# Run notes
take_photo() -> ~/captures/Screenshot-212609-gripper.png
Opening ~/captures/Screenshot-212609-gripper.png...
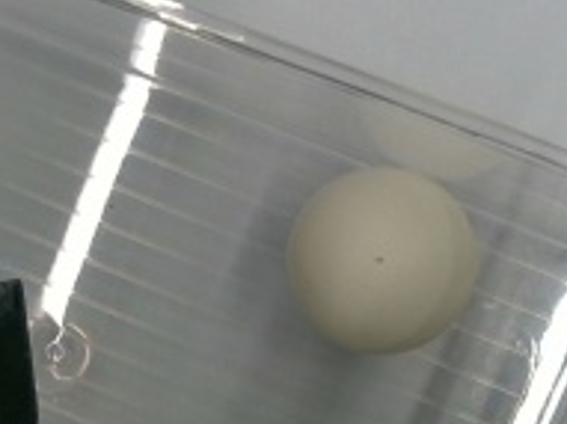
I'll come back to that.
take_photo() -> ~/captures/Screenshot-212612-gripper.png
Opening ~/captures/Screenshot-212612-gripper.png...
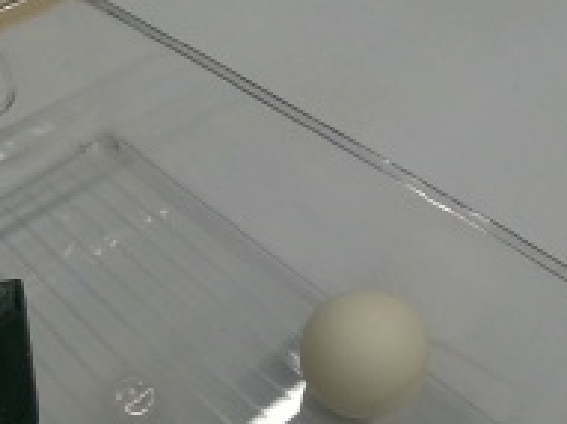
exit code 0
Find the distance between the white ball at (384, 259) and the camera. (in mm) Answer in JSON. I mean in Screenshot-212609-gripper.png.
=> {"value_mm": 132}
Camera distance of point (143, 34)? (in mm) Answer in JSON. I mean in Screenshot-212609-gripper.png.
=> {"value_mm": 175}
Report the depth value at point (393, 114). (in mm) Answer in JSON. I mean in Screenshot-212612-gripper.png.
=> {"value_mm": 330}
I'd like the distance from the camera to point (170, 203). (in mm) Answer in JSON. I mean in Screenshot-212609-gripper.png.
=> {"value_mm": 175}
